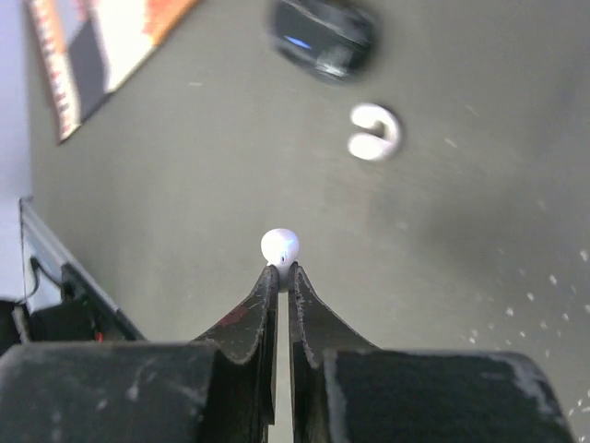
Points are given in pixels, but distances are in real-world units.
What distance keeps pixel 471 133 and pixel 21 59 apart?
673 millimetres

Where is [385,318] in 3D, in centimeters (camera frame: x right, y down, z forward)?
(5.3, 5.5, 20.9)

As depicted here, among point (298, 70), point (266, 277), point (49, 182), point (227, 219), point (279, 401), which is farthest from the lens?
point (49, 182)

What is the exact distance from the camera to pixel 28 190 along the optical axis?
2.098 feet

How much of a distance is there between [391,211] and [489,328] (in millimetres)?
75

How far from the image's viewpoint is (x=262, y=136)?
247mm

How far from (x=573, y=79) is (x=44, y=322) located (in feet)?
1.710

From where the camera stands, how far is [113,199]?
1.328 feet

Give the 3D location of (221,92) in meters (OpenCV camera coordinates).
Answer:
(-0.054, -0.097, 0.266)

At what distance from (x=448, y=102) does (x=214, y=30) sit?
18.0cm

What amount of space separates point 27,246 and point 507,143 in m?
0.770

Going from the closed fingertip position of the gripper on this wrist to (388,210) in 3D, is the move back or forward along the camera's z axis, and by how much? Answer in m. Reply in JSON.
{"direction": "forward", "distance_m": 0.049}

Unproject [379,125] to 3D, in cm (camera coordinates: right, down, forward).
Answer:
(4.4, -5.2, 18.8)

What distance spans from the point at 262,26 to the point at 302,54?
0.211ft

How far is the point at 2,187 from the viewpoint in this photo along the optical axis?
24.05 inches

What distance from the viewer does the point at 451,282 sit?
18.2 centimetres

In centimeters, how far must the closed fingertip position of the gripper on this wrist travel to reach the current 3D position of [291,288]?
3.2

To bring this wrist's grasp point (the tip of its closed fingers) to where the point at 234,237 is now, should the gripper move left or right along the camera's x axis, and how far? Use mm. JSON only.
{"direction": "left", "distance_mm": 43}

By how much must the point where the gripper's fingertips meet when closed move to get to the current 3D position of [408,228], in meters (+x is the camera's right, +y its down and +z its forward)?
(0.064, -0.018, 0.042)

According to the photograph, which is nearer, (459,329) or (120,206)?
(459,329)

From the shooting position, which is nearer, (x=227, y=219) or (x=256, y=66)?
(x=256, y=66)

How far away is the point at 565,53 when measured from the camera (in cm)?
14.0

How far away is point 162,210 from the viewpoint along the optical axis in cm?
34.4

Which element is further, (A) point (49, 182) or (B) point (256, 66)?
(A) point (49, 182)

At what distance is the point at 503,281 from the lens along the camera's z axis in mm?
166

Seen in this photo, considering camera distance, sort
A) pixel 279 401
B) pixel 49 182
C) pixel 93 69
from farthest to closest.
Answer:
pixel 49 182, pixel 93 69, pixel 279 401

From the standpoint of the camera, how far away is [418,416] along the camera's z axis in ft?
0.100
